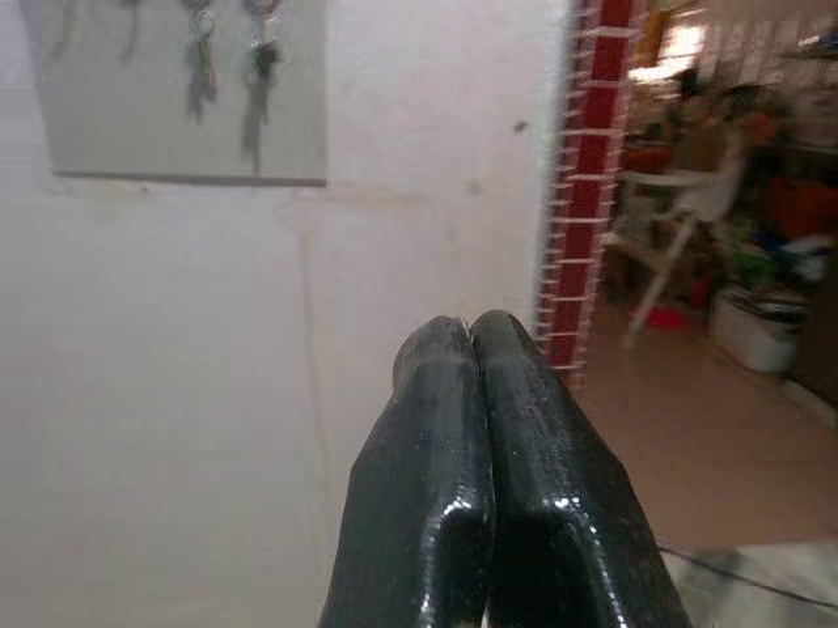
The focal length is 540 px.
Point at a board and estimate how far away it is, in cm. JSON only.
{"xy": [169, 92], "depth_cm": 59.8}
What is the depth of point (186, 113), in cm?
60.8
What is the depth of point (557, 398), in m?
0.070
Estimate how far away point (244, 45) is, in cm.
59.6
